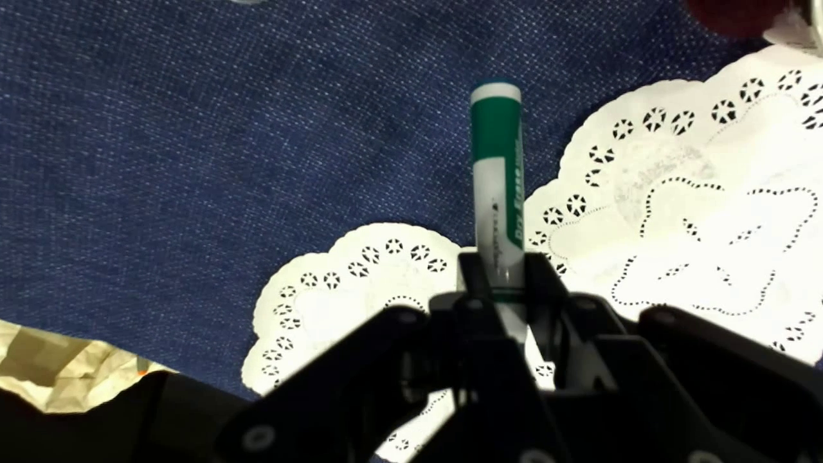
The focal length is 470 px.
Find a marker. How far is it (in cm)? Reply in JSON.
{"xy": [496, 95], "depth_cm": 17.3}
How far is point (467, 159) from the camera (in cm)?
26.9
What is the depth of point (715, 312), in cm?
32.2
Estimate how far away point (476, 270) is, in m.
0.151
